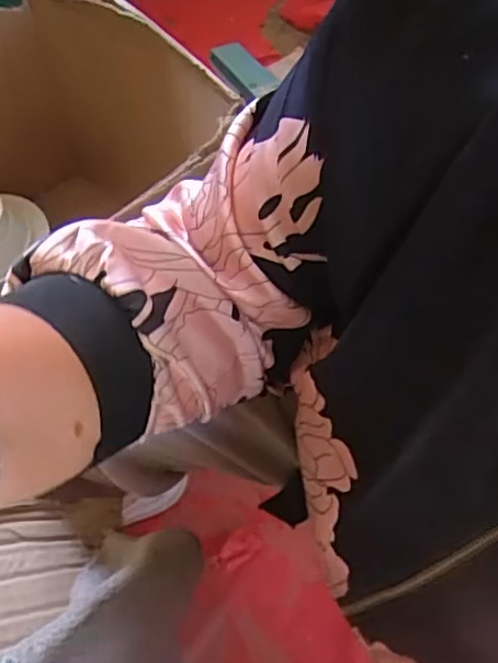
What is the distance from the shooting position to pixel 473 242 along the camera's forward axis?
0.691 feet

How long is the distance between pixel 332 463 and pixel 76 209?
90.9cm

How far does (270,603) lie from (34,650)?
0.421 m

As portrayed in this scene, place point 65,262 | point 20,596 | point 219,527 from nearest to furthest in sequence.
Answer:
point 65,262 < point 20,596 < point 219,527

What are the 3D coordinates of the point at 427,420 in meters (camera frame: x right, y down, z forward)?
(0.066, 0.032, 0.255)

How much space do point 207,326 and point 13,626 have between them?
25.9 centimetres

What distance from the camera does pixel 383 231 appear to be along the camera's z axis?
23.1 cm

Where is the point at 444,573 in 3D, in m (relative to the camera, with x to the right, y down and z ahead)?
(0.079, 0.095, 0.287)

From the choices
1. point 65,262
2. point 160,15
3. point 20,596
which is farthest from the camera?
point 160,15

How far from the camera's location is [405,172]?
8.40 inches

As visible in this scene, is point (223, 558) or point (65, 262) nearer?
point (65, 262)

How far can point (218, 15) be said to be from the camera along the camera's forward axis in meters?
1.407

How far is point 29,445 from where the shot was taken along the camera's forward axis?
9.52 inches

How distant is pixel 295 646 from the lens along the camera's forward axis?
0.760 metres

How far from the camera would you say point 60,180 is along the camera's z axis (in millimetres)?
1116

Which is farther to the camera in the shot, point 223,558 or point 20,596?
point 223,558

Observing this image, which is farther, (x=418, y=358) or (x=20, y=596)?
(x=20, y=596)

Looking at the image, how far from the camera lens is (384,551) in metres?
0.307

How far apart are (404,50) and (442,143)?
1.24 inches

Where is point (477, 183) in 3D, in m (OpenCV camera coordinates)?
(0.071, -0.046, 0.201)

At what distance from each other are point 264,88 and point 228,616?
865 millimetres

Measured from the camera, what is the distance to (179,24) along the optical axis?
1.402m

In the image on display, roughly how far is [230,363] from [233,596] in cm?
51.9
